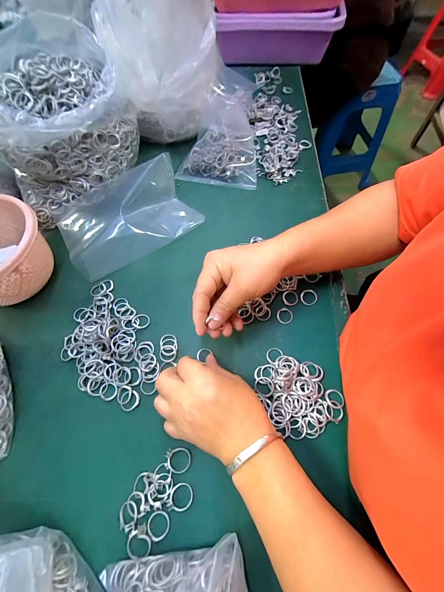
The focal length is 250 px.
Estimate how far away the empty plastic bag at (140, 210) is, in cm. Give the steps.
Edges: (65, 246), (175, 184)
Physical size ≈ 19.4 cm
Size in the image = √((175 - 65)² + (246 - 184)²) = 126 px
Depth = focal length × physical size / size in the image = 250 × 19.4 / 126 = 38.5 cm
